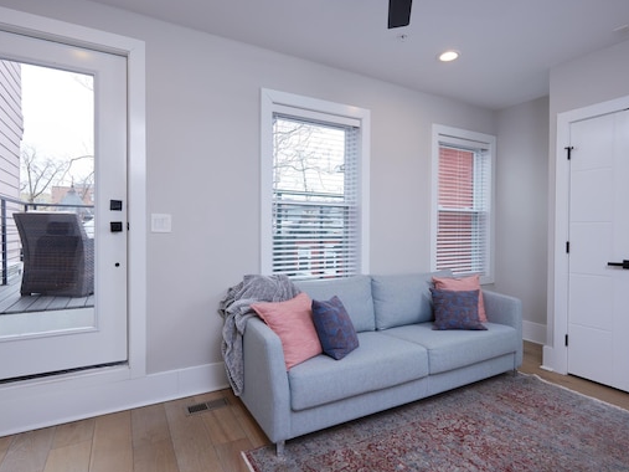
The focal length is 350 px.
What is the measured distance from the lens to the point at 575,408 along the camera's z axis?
96.6 inches

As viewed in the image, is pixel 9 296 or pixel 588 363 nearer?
pixel 9 296

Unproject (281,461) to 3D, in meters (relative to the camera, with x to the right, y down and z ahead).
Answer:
(-0.18, 1.23, 1.92)

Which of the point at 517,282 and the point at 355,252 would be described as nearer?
the point at 355,252

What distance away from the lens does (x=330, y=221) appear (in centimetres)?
337

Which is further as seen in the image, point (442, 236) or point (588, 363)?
point (442, 236)

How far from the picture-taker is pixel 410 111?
371 centimetres

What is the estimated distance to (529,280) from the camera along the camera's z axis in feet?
13.1

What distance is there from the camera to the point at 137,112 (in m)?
2.51

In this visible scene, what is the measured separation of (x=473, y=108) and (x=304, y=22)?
2571mm

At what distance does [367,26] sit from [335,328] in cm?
218

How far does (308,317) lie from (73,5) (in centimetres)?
256

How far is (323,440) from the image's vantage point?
211 cm

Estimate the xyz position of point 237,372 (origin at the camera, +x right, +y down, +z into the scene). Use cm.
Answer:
(-51, 91, 237)

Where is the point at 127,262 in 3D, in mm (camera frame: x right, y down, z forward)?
(-1333, 191, 2539)

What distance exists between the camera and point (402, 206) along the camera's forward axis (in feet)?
12.1

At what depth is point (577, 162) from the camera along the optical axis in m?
3.01

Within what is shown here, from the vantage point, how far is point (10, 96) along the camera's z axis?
227 cm

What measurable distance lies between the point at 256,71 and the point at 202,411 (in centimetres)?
264

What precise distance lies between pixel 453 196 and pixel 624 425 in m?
2.58

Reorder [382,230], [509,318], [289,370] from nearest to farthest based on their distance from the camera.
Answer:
1. [289,370]
2. [509,318]
3. [382,230]

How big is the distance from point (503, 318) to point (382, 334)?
1149 millimetres

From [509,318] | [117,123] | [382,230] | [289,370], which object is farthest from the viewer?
[382,230]
